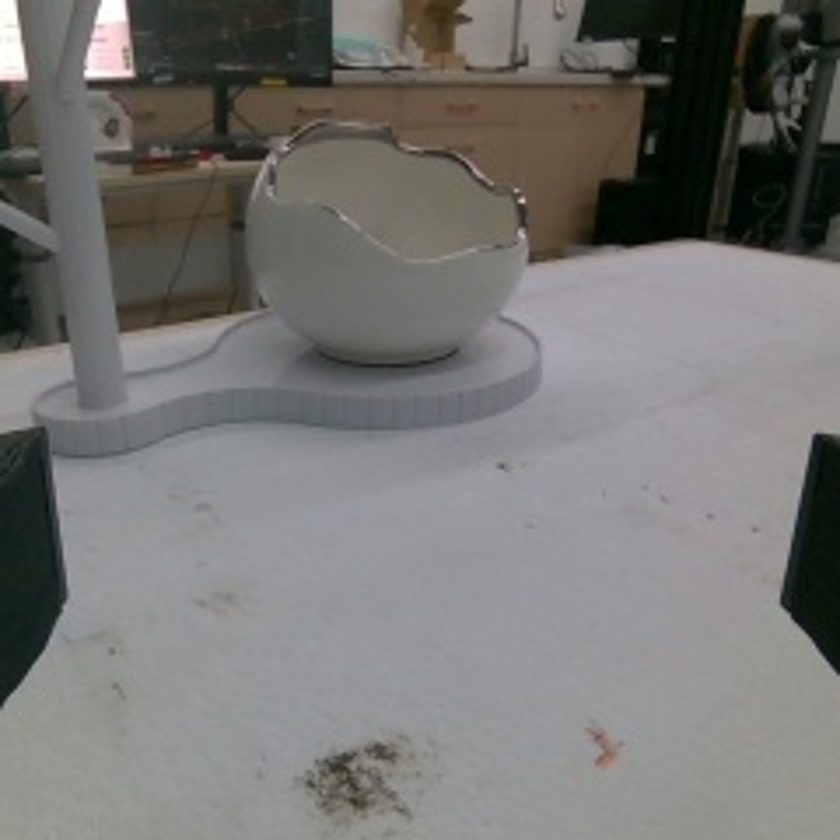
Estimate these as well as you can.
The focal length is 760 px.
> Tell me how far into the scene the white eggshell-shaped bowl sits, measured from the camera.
32.0 centimetres
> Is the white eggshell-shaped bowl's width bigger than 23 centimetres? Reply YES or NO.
NO
